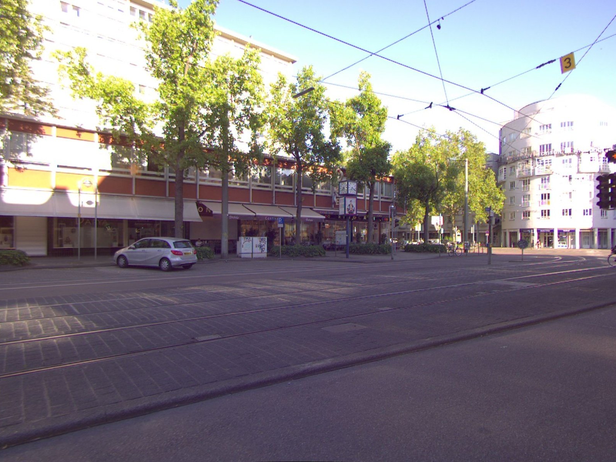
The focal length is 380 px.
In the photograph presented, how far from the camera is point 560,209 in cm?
6588

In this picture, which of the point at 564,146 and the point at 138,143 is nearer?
the point at 138,143

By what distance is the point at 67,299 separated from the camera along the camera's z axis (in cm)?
798

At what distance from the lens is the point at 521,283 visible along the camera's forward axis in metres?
11.3

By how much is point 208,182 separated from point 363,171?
12.8 m

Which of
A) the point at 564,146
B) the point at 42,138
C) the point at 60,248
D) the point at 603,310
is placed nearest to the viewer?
the point at 603,310

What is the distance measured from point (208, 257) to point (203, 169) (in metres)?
8.45

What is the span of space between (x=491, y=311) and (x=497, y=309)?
26 cm

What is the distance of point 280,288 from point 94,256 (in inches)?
601

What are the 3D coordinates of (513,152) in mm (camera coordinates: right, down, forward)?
(37981, -13983, 70918)

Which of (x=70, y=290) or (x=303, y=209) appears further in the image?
(x=303, y=209)

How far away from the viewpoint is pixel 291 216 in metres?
36.0

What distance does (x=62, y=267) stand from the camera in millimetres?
17351

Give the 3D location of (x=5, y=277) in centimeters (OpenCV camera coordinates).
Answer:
(-1135, 166, 1405)

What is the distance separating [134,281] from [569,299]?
39.5 ft

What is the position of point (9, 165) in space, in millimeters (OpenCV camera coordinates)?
(-16976, -3557, 21289)

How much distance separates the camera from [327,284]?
35.8ft

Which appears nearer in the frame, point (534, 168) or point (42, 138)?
point (42, 138)

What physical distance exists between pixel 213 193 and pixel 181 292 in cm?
2098

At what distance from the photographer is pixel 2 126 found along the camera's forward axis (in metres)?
21.1

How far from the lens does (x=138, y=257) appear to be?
18.3 metres

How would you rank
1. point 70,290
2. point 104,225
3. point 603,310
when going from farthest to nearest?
point 104,225 > point 70,290 > point 603,310

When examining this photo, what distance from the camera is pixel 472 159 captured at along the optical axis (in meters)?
69.8
